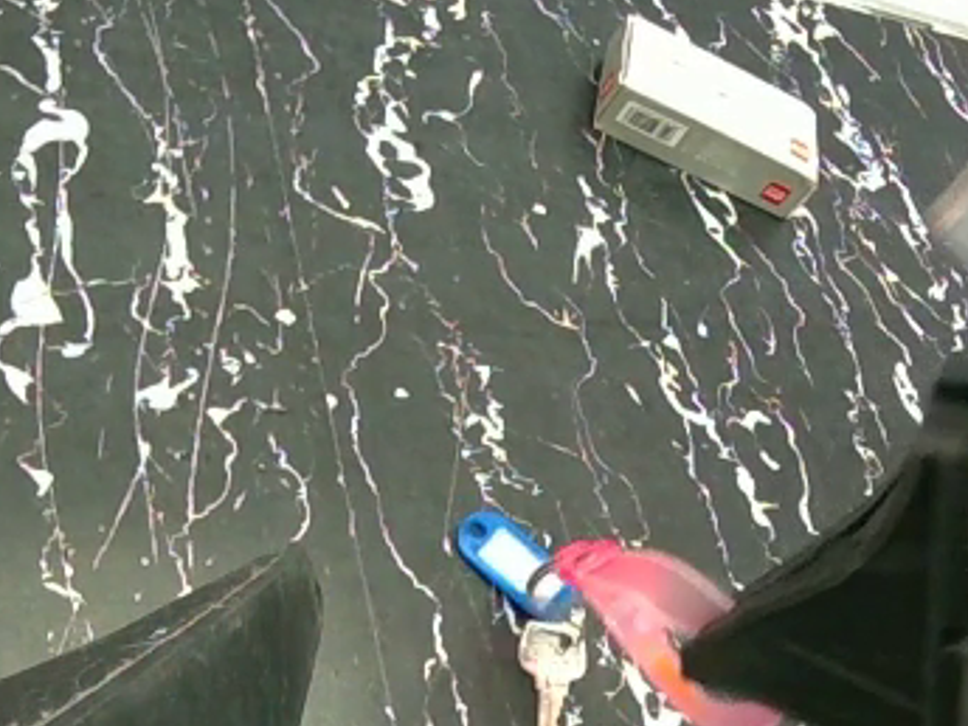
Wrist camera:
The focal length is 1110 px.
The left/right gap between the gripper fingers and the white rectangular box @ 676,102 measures 0.4 in right.
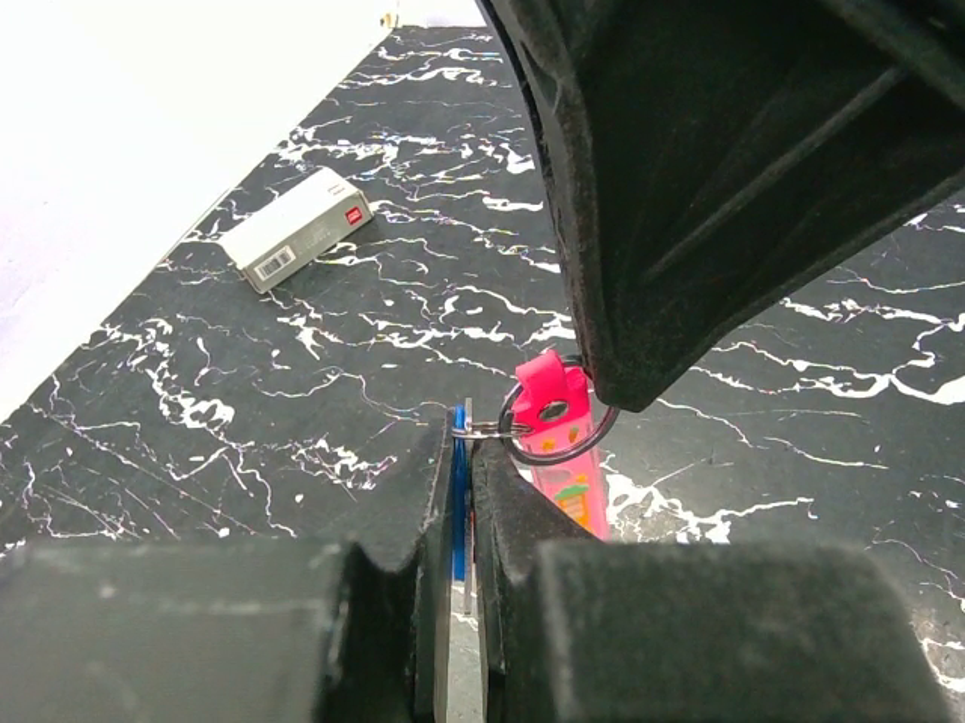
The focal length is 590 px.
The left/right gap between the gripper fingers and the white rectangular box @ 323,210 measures 4.6 in left.
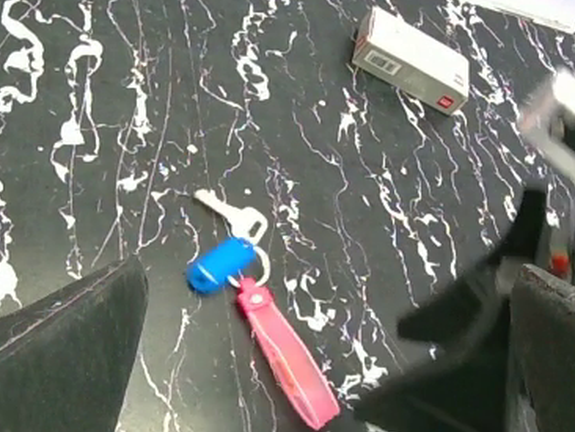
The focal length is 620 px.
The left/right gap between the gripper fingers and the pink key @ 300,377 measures 0.7 in left.
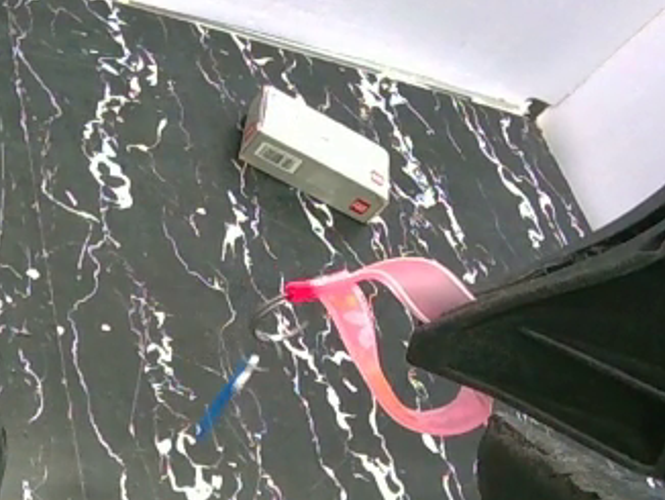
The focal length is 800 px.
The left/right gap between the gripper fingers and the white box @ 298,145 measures 1.4 in right.
